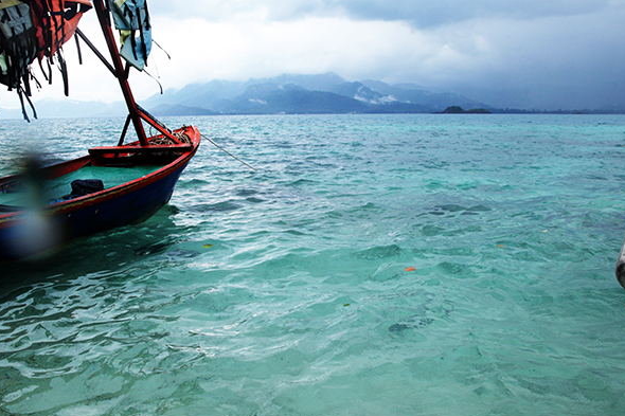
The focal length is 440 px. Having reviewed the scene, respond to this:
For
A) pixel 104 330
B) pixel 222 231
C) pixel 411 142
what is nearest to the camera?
pixel 104 330

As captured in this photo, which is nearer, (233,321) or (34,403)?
(34,403)

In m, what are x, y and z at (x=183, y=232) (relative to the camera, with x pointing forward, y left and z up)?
(9.51, 2.74, -0.53)

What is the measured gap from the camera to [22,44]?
770 centimetres

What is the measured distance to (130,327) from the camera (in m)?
5.26

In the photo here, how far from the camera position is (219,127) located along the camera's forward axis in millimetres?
75985

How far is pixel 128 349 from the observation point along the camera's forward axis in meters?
4.75

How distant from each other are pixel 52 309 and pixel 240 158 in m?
19.5

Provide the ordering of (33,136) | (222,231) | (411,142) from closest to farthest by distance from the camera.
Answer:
1. (222,231)
2. (411,142)
3. (33,136)

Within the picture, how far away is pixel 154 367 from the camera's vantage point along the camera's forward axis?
173 inches

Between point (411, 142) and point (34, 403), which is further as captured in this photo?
point (411, 142)

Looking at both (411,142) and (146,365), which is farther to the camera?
(411,142)

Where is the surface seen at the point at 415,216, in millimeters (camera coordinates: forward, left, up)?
(10262, -2451, -207)

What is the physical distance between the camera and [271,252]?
313 inches

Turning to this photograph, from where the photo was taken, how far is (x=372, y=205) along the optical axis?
1145cm

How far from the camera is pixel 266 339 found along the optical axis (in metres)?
4.94

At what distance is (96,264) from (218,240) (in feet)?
7.15

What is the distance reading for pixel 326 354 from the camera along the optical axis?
461 cm

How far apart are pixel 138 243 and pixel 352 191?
691cm

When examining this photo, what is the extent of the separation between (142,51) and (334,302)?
8248 millimetres

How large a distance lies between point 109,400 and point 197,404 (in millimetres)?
797

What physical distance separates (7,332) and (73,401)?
6.34 feet

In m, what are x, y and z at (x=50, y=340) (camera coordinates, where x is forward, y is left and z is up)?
(5.01, 2.93, -1.49)
